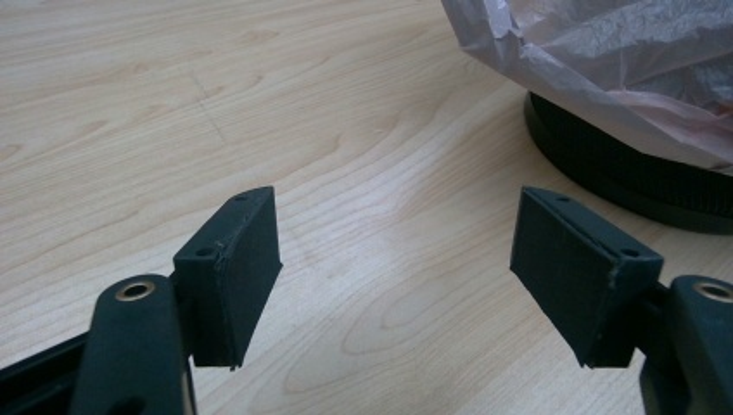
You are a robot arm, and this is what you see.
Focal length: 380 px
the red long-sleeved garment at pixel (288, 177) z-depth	not found
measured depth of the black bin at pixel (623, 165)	0.226 m
